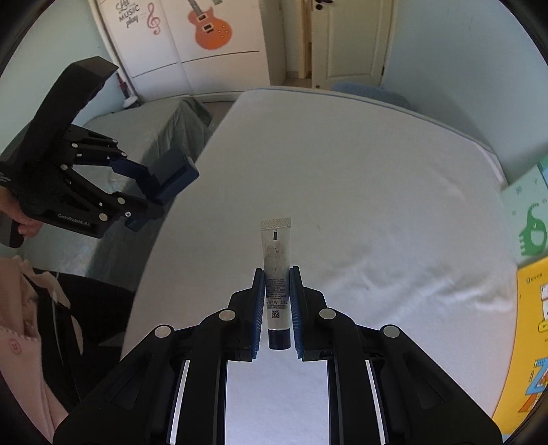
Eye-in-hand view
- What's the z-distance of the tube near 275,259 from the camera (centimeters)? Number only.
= 12.9
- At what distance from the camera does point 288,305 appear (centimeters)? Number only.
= 11.9
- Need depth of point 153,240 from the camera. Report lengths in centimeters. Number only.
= 100.4
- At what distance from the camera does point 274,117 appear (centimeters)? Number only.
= 36.5
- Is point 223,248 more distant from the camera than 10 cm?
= Yes.
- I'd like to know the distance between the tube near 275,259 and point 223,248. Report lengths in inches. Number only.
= 5.7
